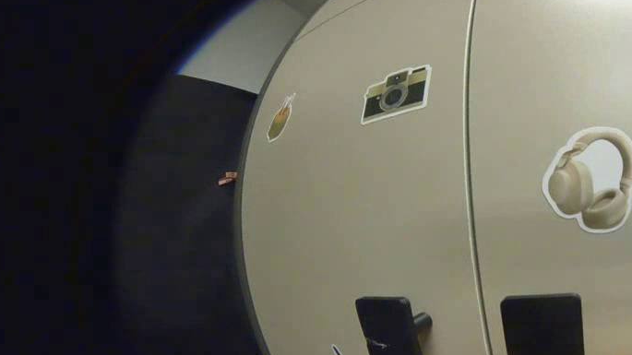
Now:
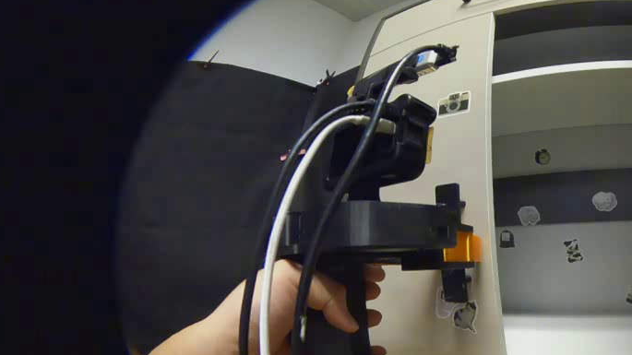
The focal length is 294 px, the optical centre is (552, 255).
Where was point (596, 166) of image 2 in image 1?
hidden
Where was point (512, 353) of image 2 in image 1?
out of view
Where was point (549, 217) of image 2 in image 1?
hidden
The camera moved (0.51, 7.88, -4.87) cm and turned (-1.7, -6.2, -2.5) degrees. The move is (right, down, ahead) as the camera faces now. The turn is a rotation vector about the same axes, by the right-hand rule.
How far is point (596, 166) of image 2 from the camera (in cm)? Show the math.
In image 1: hidden, so can't triangulate
Depth by eye ≈ 56.5 cm
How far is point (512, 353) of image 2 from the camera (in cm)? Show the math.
In image 1: out of view, so can't triangulate
Depth by eye ≈ 42.4 cm
